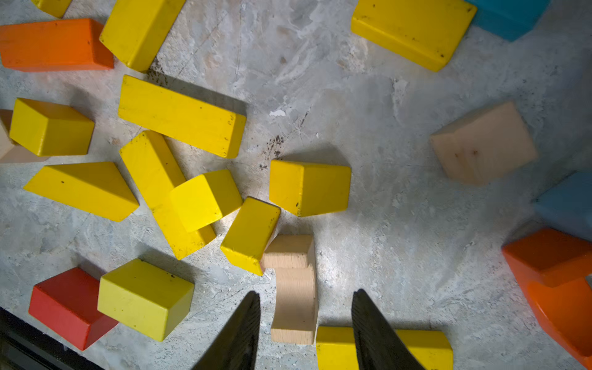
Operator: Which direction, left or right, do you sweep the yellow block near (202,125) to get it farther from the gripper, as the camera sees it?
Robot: left
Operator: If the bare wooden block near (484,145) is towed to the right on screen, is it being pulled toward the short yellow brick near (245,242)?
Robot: no
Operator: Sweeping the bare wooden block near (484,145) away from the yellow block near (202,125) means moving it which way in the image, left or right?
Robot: right
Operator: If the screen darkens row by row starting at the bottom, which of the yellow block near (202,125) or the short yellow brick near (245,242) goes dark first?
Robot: the short yellow brick
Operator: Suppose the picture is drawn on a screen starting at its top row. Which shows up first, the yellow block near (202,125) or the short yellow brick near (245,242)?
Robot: the yellow block
